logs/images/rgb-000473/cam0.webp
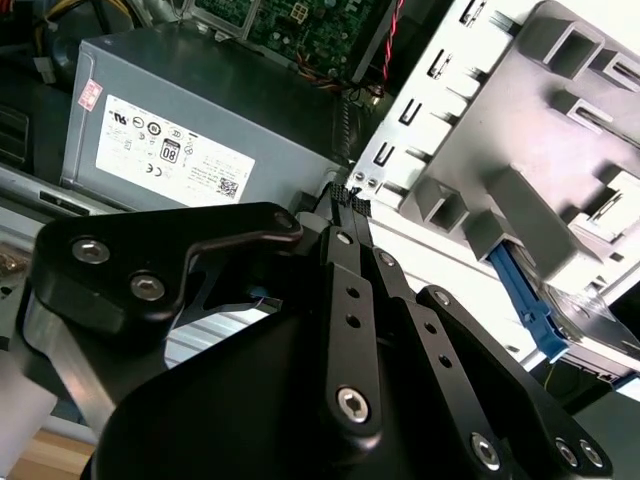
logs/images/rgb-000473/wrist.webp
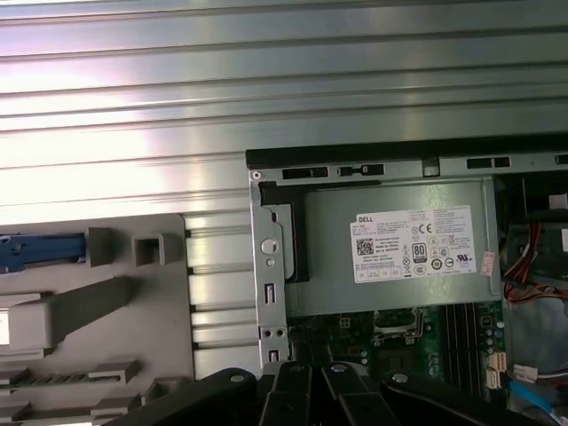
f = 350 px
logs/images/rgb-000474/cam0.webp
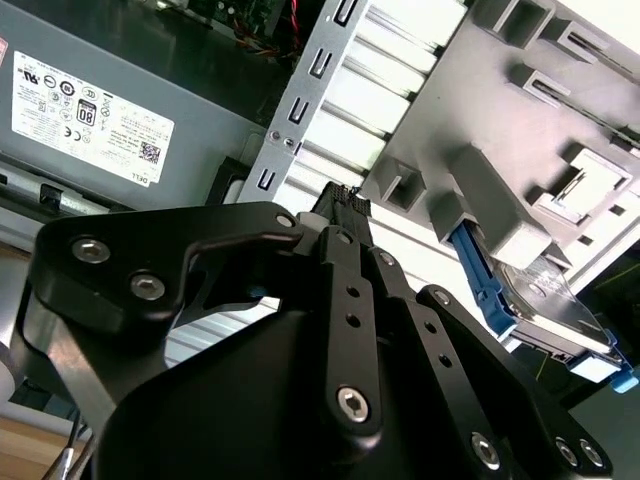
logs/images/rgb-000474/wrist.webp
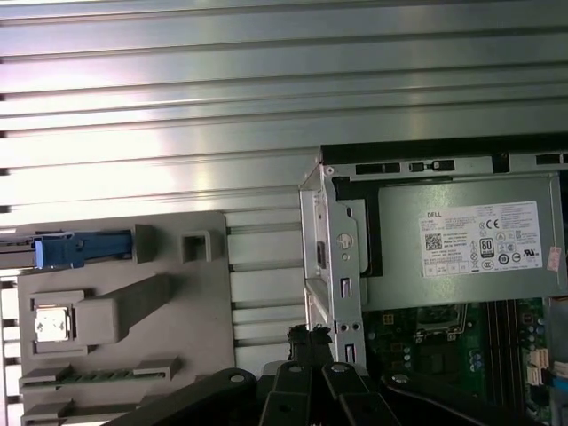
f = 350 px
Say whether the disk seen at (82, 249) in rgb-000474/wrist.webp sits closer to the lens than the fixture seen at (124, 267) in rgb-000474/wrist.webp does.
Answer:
yes
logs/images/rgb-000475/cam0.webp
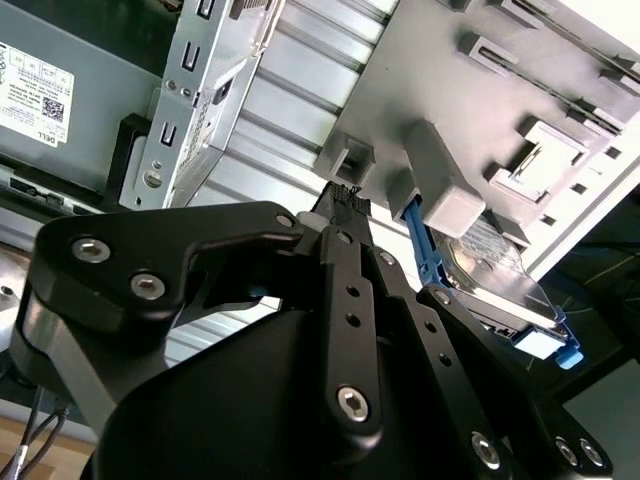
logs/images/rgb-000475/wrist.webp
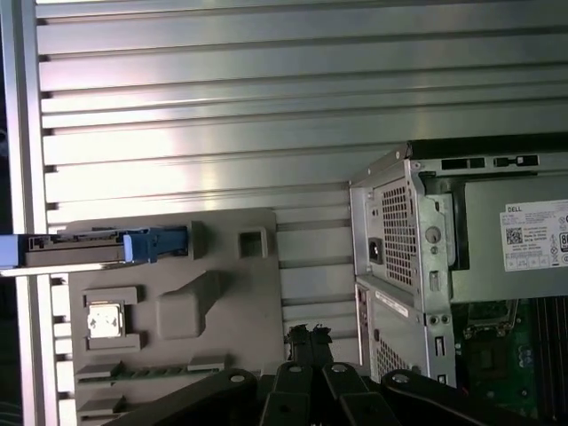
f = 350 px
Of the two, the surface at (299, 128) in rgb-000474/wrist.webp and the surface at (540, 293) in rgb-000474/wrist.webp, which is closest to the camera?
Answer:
the surface at (540, 293) in rgb-000474/wrist.webp
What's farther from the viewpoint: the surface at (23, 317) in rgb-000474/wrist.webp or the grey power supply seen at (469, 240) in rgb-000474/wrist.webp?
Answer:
the surface at (23, 317) in rgb-000474/wrist.webp
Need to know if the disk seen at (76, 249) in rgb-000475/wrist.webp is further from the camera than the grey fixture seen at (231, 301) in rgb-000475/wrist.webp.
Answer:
no
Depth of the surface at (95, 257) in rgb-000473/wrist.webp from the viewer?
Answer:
33.3 cm
